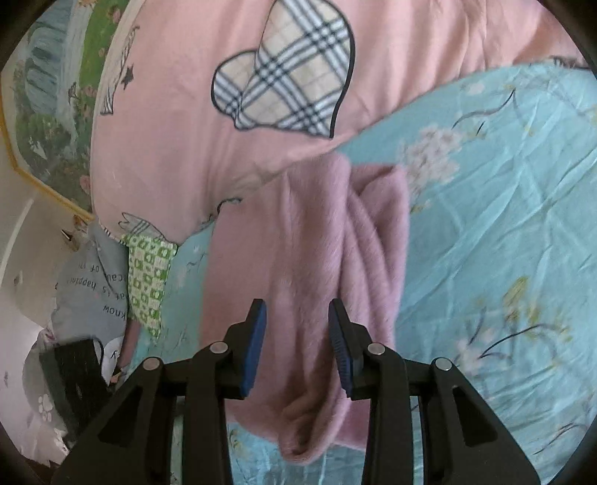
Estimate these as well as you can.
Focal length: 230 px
Depth reading at the pink quilt at pixel (179, 123)? In cm, please. 26.5
Judging from the image, how far is the surface at (140, 375) from the pink quilt at pixel (179, 123)? In cm, please. 32.5
Distance of the plaid heart at pixel (287, 78) from the lens? In cm, please. 21.4
Taking the surface at (429, 123) as the closer one, how much farther is the surface at (358, 139)? In cm, please. 6.8
Let me know the depth of the surface at (362, 346). In cm, please. 7.9
How far does the surface at (411, 261) lie from the point of view of this shot? In cm, please. 16.5
Give an estimate of the distance between the surface at (358, 139) and the plaid heart at pixel (287, 78). In cm, please. 11.1
